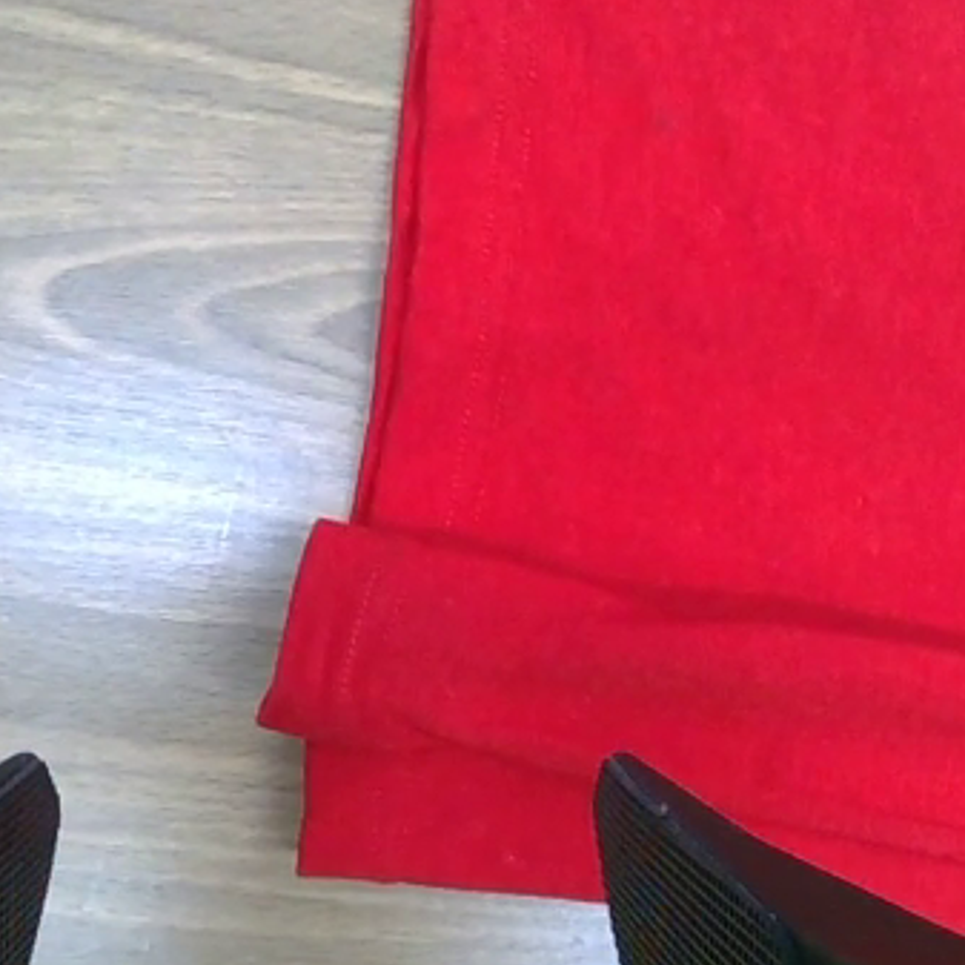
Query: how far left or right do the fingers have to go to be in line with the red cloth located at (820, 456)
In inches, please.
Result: right: 4.2
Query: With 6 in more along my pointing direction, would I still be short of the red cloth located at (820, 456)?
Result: No
